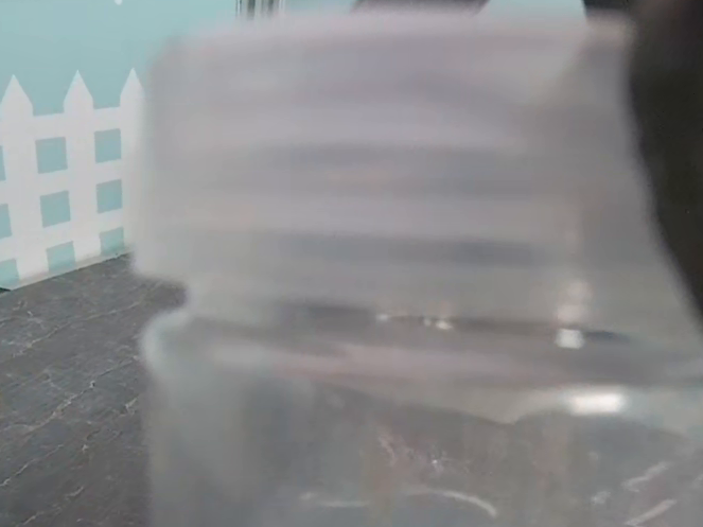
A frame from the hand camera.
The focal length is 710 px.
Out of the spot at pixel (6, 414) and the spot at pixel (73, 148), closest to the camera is the spot at pixel (6, 414).
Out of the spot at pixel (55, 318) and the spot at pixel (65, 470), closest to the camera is the spot at pixel (65, 470).
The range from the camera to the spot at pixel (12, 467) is 51 cm.
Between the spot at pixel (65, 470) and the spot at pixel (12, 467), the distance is 3 cm.
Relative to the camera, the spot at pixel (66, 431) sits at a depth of 55 cm.
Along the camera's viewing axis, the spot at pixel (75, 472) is 51 cm out.
